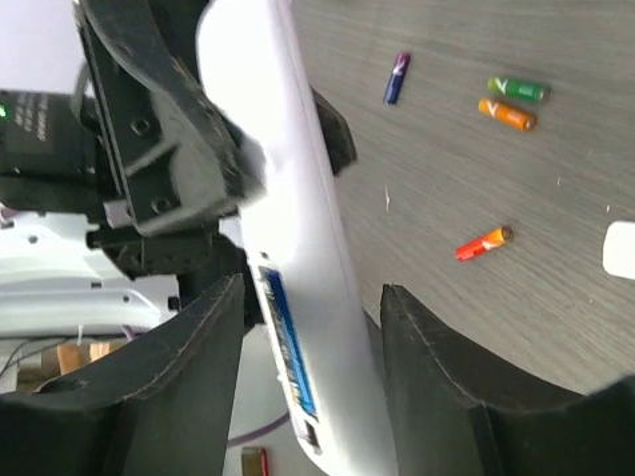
How deep is the green battery near [512, 87] relative to the fingertips, in the gripper's pointing direction? (in centimetres) 18.6cm
Does the red battery near [503, 234] lie on the left-hand or right-hand side of the gripper? Right
how far forward must the claw go to be level with the purple battery near [400, 67]
(in centimetres) 29.0cm
How far from the camera would you say the red battery near [503, 234] is? (in centimetres) 31.9cm
What's the lateral misalignment of the purple battery near [400, 67] relative to the jaws? (in centimetres) Right: 6.6cm
In the photo, does the green battery near [512, 87] appear to the left of the hand? True or false? False
